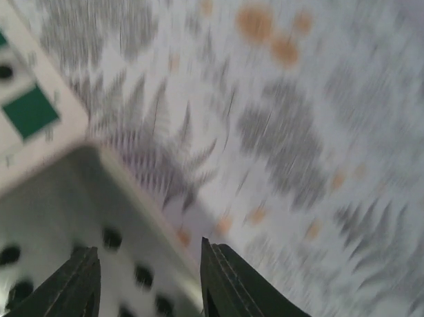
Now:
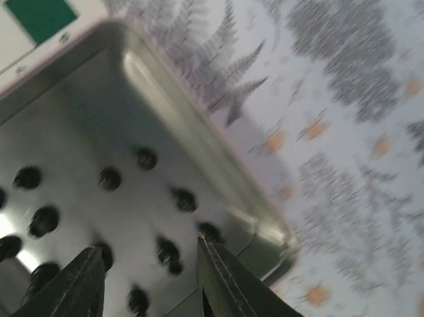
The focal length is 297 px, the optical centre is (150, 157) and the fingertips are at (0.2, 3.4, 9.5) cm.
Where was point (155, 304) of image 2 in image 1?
out of view
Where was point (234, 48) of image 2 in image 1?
[191, 148]
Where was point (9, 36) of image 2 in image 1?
[3, 135]
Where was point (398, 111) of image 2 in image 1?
[326, 201]
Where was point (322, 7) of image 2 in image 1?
[263, 117]
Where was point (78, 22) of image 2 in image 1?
[62, 129]
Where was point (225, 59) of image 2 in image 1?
[183, 156]
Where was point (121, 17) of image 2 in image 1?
[97, 124]
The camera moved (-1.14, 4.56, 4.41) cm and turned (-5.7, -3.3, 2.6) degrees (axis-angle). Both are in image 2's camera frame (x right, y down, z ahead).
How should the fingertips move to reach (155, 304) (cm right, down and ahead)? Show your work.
Same point in image 1: out of view, so can't triangulate
Depth ≈ 22.0 cm
Right of the camera = (x - centre x) * depth / focal length = (155 - 150) * 22.0 / 297 = 0.4 cm
Down from the camera = (y - centre y) * depth / focal length = (304 - 157) * 22.0 / 297 = 10.9 cm
Offset = (right, down, depth) - fingertips = (0.4, 10.9, 22.0) - (0.2, 3.4, 9.5) = (0.2, 7.5, 12.5) cm
Between the fingers? no
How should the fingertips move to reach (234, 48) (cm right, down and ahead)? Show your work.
Same point in image 1: (191, 148)
Lens distortion: small
Without the rotation = (191, 148) rotated by (5.7, 3.3, -2.6) degrees = (208, 116)
Shift in y = 116 - 48 = 68 px
Pixels from centre = 116 - 157 = -41 px
Depth = (focal length * move down - pixels from centre * move ahead) / shift = (297 * 4.56 - (-41) * 4.41) / 68 = (1354.32 - (-180.81)) / 68 = 1535.13 / 68 = 22.6 cm
Right of the camera = (x - centre x) * depth / focal length = (234 - 150) * 22.6 / 297 = 6.4 cm
Down from the camera = (y - centre y) * depth / focal length = (48 - 157) * 22.6 / 297 = -8.3 cm
Offset = (right, down, depth) - fingertips = (6.4, -8.3, 22.6) - (0.2, 3.4, 9.5) = (6.2, -11.7, 13.1) cm
Between the fingers? no
